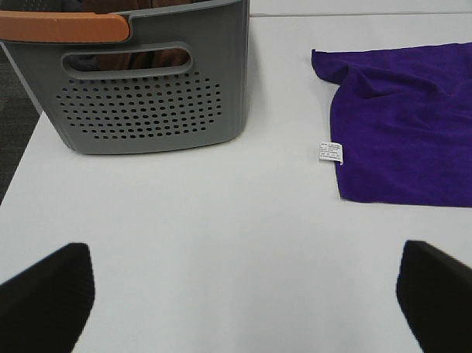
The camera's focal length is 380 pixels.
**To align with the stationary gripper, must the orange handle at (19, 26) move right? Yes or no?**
Yes.

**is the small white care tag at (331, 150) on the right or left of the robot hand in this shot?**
Right.

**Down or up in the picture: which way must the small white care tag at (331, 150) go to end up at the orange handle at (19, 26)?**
Up.

